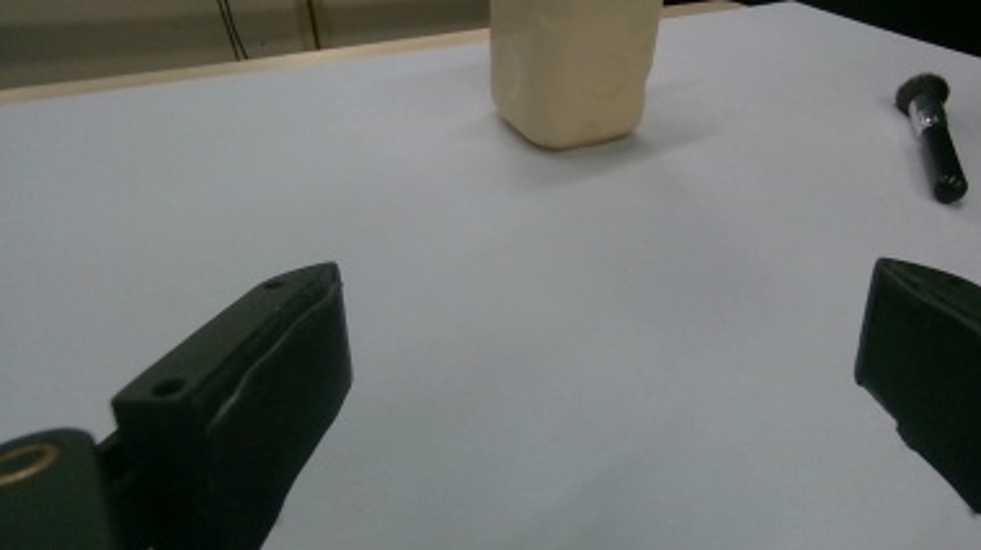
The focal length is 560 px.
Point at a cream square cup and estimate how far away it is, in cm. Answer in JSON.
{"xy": [576, 40], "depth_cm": 29.3}
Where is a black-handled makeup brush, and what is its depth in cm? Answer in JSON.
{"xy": [933, 138], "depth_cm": 35.6}
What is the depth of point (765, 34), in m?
0.568
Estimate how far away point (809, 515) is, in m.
0.167
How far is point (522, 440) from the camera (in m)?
0.181
